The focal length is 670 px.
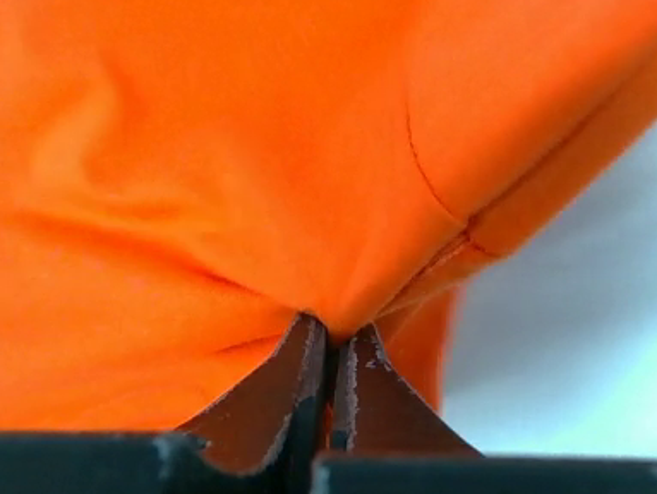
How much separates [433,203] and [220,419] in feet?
0.342

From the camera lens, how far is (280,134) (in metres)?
0.231

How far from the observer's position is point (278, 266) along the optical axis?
219mm

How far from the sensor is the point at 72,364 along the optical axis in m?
0.233

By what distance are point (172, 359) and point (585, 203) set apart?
160 millimetres

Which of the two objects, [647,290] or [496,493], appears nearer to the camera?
[496,493]

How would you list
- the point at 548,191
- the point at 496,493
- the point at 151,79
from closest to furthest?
the point at 496,493 < the point at 548,191 < the point at 151,79

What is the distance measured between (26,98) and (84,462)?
0.754ft

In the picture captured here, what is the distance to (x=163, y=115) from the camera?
0.771 feet

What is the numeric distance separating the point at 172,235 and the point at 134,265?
0.058ft

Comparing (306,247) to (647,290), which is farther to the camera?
(647,290)

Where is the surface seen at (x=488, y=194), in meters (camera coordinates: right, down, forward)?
(0.042, -0.014, 0.174)

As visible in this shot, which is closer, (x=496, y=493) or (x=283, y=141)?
(x=496, y=493)

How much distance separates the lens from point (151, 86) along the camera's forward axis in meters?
0.235

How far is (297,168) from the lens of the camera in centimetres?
22.7

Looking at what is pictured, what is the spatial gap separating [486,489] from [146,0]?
23.5 centimetres

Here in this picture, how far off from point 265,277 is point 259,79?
0.228ft

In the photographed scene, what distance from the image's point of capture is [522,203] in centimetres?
18.1

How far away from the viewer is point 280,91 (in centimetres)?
23.4

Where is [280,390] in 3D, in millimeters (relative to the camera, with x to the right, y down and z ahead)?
(-7, 20, 96)

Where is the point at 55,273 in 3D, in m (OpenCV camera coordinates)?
(-0.093, 0.009, 0.235)

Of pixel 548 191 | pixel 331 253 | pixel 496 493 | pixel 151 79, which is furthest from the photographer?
pixel 151 79

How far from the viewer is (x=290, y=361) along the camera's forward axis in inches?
4.31
